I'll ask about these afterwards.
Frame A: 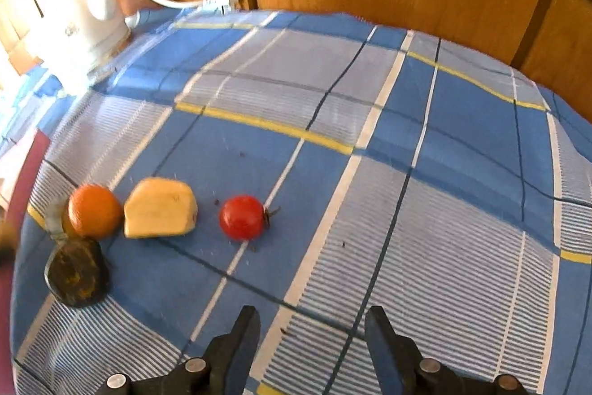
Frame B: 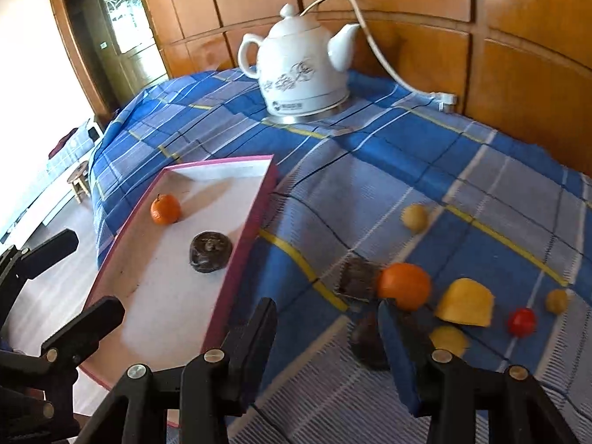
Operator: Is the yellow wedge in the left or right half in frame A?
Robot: left
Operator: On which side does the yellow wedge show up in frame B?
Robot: right
